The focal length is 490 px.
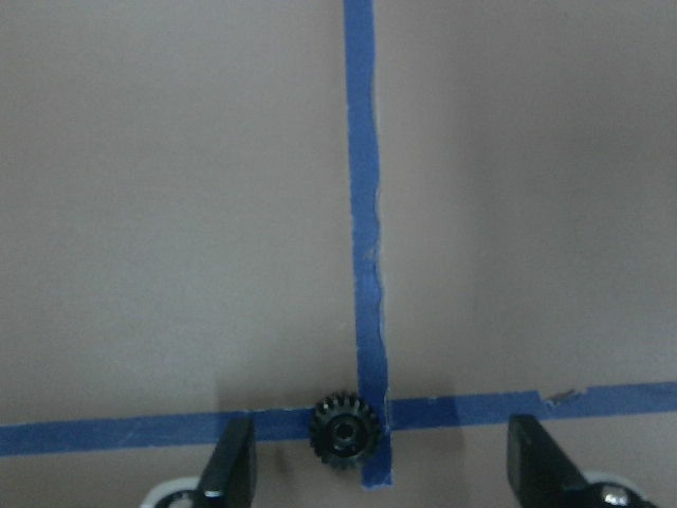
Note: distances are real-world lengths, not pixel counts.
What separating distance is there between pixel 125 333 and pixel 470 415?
11.5cm

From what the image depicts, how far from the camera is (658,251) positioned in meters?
0.166

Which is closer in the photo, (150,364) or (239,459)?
(239,459)

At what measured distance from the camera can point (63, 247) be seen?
15.7 centimetres

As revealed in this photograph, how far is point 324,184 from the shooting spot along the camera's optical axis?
0.161 m

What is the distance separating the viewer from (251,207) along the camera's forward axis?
160 mm

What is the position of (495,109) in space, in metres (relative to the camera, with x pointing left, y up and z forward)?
(-0.052, 0.049, 0.165)

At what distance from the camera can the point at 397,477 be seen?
0.523ft

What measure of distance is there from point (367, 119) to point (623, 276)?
101 mm

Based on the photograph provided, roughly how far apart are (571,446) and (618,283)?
56 millimetres

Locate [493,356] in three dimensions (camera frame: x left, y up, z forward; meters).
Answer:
(-0.050, -0.033, 0.162)

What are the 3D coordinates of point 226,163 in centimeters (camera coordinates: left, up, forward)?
(3.7, 3.0, 16.0)

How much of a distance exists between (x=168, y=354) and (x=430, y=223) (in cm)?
9.5

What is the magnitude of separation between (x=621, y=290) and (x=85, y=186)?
0.180m

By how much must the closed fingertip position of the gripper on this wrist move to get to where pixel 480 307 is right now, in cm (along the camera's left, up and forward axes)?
(-3.4, 4.0, 0.2)

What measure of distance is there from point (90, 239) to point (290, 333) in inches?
2.79

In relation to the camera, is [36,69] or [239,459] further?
[36,69]

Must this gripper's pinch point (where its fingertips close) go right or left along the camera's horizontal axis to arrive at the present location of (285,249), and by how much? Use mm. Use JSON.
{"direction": "left", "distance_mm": 31}

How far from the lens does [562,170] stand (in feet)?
0.541

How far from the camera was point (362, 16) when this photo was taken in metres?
0.163

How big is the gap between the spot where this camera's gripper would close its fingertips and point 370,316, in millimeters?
38

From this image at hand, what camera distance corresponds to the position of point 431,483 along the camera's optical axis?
16.0cm

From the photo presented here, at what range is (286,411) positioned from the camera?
0.158m
